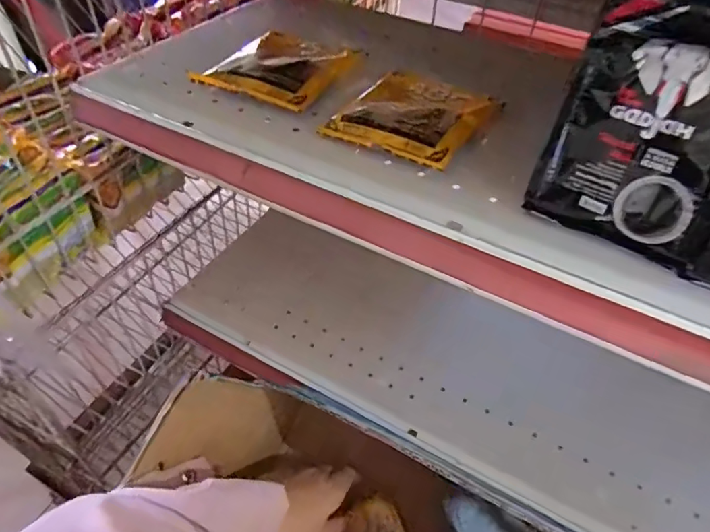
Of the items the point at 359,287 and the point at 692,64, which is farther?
the point at 359,287

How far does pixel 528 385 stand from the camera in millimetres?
534

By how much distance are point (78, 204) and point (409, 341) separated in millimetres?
367

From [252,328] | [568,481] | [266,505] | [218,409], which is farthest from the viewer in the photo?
[252,328]

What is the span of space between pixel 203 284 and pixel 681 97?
51.4cm

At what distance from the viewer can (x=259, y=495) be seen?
355mm

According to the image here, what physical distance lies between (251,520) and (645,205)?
0.313 metres

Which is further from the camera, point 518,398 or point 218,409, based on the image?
point 518,398

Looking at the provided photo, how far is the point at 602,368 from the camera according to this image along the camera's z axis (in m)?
0.521

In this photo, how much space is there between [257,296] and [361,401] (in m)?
0.182

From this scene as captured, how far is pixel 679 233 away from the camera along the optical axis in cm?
27.1

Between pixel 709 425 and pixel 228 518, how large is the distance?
1.455 feet

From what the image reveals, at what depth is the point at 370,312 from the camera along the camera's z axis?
0.604 meters

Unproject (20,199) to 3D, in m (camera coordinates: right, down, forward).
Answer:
(-0.293, -0.058, 0.451)

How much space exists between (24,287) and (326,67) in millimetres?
338

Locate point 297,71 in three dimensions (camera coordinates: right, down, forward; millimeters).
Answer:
(-44, -150, 395)

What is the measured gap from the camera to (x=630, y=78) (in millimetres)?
265

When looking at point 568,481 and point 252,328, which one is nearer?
point 568,481

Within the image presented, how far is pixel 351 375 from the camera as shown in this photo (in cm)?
55.9

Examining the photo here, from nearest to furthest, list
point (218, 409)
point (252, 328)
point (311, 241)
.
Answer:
point (218, 409) → point (252, 328) → point (311, 241)

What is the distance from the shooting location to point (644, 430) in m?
0.495

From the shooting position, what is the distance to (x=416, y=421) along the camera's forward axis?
525 mm

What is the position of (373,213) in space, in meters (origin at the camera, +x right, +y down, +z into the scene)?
(0.019, -0.056, 0.542)
